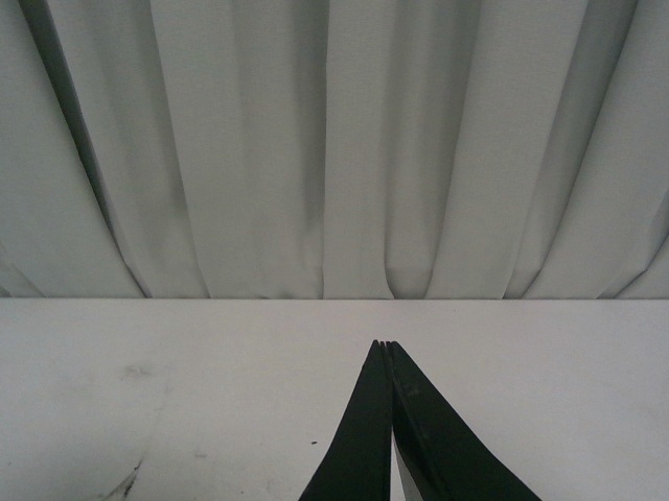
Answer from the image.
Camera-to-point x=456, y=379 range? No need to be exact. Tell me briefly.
Approximately 43 cm.
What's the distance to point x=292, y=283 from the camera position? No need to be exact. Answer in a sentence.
It's about 52 cm away.
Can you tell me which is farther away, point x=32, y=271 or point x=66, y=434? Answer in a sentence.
Point x=32, y=271 is farther.
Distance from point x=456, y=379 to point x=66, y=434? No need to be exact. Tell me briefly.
About 38 cm apart.
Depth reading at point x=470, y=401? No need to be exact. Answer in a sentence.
The depth is 41 cm.
